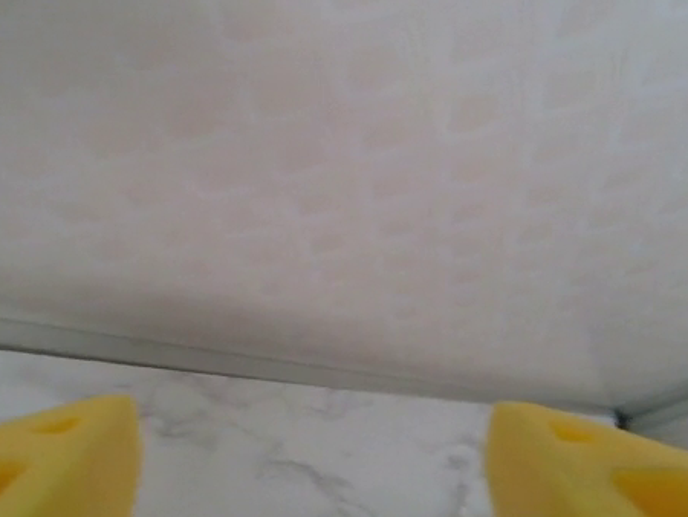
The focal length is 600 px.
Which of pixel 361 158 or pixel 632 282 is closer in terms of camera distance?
pixel 361 158

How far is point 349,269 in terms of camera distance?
1.461ft

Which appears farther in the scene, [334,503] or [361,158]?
[334,503]

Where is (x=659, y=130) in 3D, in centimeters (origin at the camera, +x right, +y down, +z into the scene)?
(17.6, -7.1, 34.0)

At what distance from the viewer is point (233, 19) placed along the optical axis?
0.804 ft

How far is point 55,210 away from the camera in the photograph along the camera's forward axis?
34.5 cm

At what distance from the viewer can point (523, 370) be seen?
0.69 meters

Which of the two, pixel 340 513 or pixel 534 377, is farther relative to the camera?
pixel 534 377

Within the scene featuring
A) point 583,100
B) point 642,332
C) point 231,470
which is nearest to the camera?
point 583,100

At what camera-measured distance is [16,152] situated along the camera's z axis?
299 millimetres

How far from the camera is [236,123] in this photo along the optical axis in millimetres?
298

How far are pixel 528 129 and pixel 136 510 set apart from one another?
14.81 inches

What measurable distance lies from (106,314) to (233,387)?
131mm

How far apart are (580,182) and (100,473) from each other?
35.6 cm

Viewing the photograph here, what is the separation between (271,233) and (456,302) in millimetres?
195

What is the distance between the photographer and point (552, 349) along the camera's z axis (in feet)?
2.10

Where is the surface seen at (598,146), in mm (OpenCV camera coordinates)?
(145, -64, 347)

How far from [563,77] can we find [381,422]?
1.335ft

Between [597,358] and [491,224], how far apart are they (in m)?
0.36

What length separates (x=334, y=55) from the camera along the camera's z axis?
0.880ft

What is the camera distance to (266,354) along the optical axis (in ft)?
1.84

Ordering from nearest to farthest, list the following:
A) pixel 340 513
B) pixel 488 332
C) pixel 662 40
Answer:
pixel 662 40, pixel 340 513, pixel 488 332

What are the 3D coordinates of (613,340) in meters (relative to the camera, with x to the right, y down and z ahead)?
(0.278, 0.084, 0.636)
